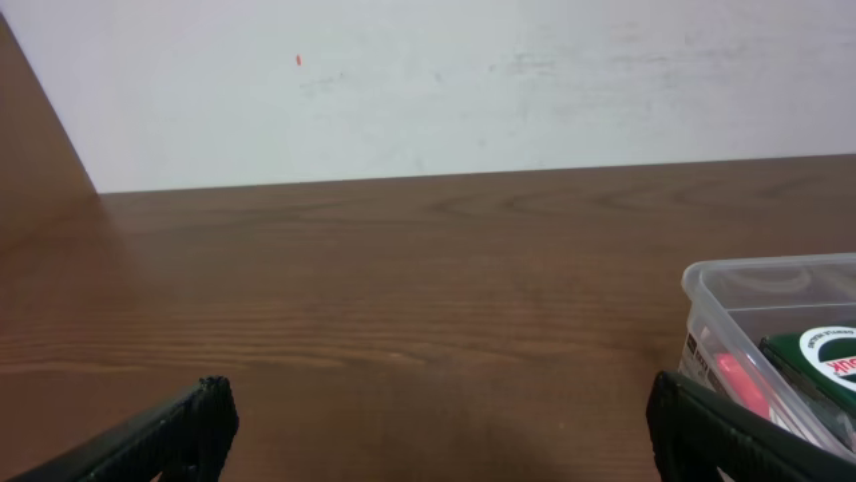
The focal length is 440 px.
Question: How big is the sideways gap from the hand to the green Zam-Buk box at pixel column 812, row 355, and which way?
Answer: Right 0.202 meters

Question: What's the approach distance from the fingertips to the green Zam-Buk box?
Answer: 0.107 meters

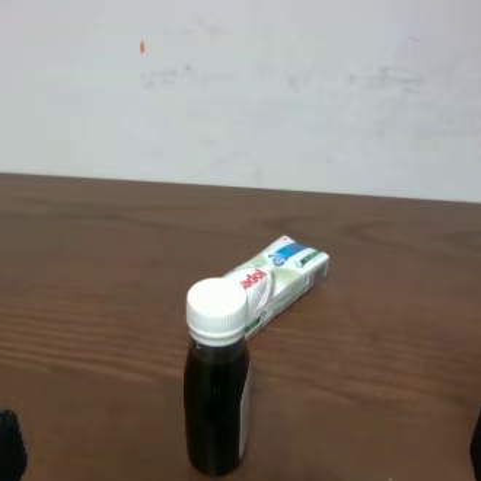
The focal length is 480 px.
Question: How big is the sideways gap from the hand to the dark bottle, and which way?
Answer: Left 0.008 meters

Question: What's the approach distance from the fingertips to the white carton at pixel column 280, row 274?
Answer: 0.285 meters

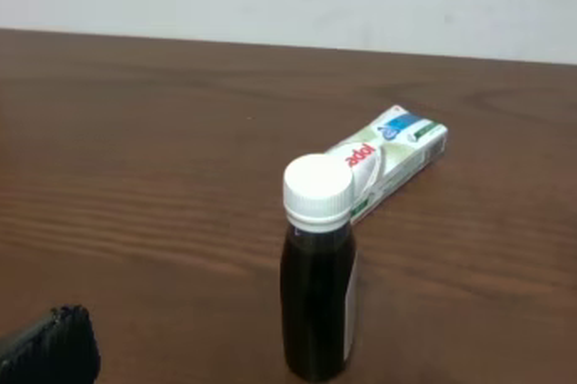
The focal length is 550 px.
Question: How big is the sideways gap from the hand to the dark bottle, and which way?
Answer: Left 0.008 meters

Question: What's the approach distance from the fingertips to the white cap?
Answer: 0.130 meters

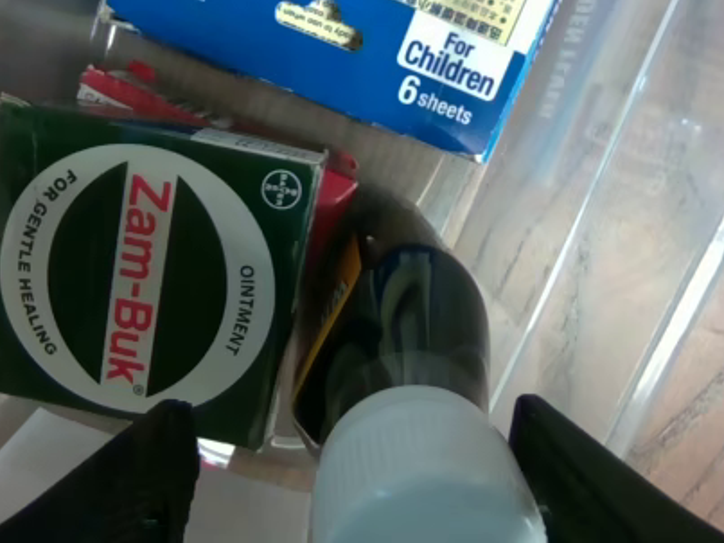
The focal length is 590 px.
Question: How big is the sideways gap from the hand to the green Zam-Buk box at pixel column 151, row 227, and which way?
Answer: Left 0.034 meters

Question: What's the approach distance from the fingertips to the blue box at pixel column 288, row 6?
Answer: 0.074 meters

